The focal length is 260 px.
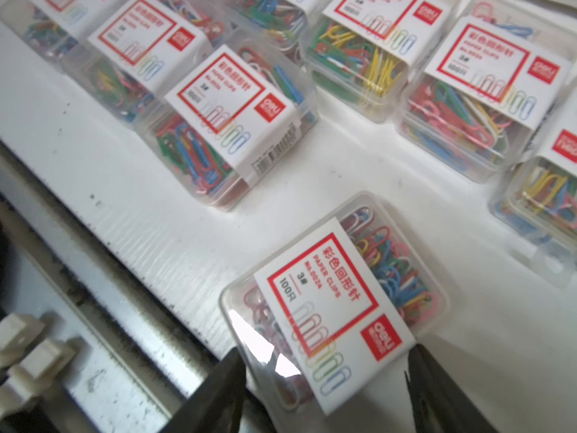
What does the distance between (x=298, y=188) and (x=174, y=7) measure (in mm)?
113

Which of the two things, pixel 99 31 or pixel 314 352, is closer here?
pixel 314 352

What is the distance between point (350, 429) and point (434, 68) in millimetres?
141

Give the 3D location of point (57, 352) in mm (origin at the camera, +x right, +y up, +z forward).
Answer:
(-90, -50, 117)

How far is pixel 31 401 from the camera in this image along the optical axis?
116mm

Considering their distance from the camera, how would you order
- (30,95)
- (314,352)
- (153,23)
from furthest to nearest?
(30,95), (153,23), (314,352)

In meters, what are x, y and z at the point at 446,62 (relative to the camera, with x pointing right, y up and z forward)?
(0.068, 0.062, 0.103)

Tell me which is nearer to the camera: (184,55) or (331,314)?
(331,314)

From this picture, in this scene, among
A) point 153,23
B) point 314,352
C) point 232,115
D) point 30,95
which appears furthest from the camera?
point 30,95

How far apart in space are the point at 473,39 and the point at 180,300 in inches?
6.67

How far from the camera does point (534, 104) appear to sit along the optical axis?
0.090 metres

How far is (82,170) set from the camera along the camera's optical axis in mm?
154

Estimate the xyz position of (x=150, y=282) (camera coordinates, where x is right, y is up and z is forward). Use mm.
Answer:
(-62, -28, 130)

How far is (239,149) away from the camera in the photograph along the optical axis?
11.1 cm

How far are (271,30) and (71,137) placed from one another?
0.406ft

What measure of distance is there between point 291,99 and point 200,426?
11.2 centimetres

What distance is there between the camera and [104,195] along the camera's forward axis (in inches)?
5.80

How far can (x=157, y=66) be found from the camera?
0.130 m

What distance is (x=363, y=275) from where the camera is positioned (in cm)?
9.0

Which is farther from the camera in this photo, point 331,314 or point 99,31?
point 99,31

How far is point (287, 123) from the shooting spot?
113 mm

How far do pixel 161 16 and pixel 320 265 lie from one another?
0.140m

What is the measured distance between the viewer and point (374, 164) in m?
0.121
